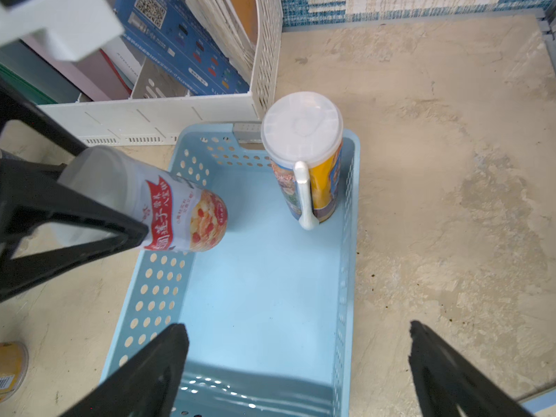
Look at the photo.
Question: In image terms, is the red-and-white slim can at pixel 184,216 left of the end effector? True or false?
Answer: True

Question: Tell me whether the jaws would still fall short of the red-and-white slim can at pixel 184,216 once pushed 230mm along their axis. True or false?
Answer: False

